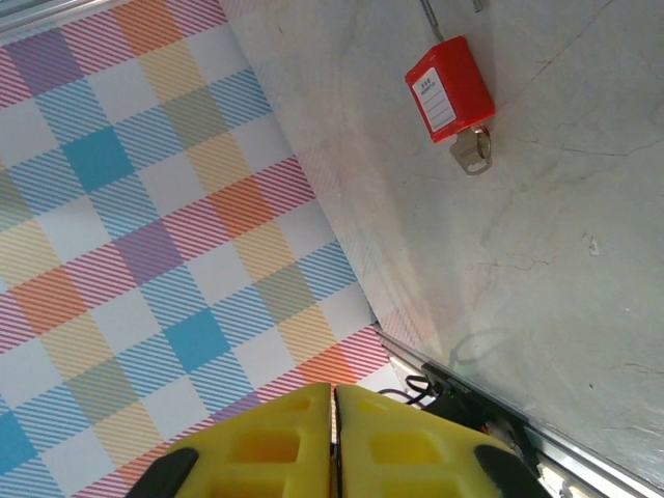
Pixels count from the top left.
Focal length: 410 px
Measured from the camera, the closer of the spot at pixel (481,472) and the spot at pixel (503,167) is the spot at pixel (481,472).
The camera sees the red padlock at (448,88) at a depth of 21.4 centimetres.
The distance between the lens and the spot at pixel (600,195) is 18.4 centimetres.
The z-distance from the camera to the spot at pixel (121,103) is 68.5 centimetres.
